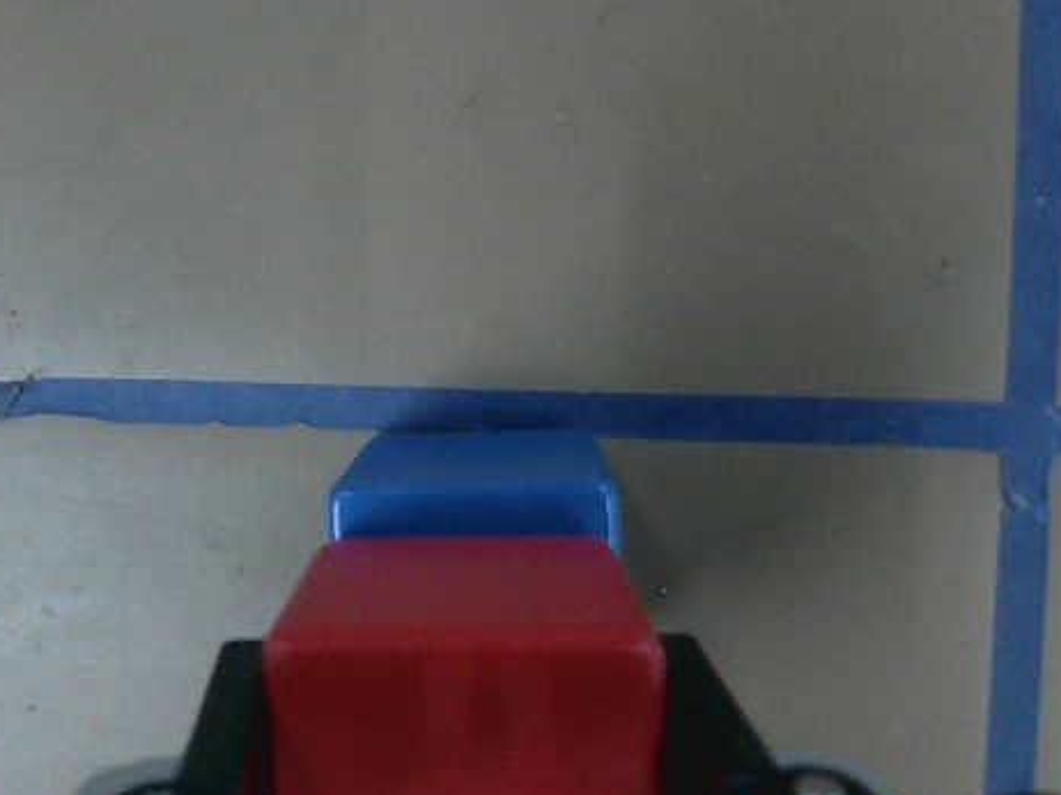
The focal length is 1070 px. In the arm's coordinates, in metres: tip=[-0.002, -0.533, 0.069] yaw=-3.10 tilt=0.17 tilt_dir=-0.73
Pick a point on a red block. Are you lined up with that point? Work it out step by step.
Red block: at (467, 678)
Going straight down, the gripper lands at: (455, 694)
Offset right in the image ≈ 0.003 m
Offset up in the image ≈ 0.009 m
Image right, in the arm's axes = (cos(yaw), sin(yaw)) = (cos(-3.10), sin(-3.10)) = (-0.999, -0.042)
Image up, in the arm's axes = (-sin(yaw), cos(yaw)) = (0.042, -0.999)
Move = offset right × image right + offset up × image up = 0.003 × (-0.999, -0.042) + 0.009 × (0.042, -0.999) = (-0.003, -0.009) m
New position = tip + move = (-0.002, -0.533) + (-0.003, -0.009) = (-0.005, -0.542) m
Length of the move = √((-0.003)² + (-0.009)²) = 0.009 m
Lined up (within 0.02 m)? 0.009 < 0.02, so yes
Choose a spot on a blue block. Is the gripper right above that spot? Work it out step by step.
Blue block: at (476, 485)
Going straight down, the gripper lands at: (455, 694)
Offset right in the image ≈ 0.003 m
Offset up in the image ≈ 0.027 m
Image right, in the arm's axes = (cos(yaw), sin(yaw)) = (cos(-3.10), sin(-3.10)) = (-0.999, -0.042)
Image up, in the arm's axes = (-sin(yaw), cos(yaw)) = (0.042, -0.999)
Move = offset right × image right + offset up × image up = 0.003 × (-0.999, -0.042) + 0.027 × (0.042, -0.999) = (-0.002, -0.027) m
New position = tip + move = (-0.002, -0.533) + (-0.002, -0.027) = (-0.004, -0.560) m
Length of the move = √((-0.002)² + (-0.027)²) = 0.027 m
Lined up (within 0.02 m)? 0.027 ≥ 0.02, so no
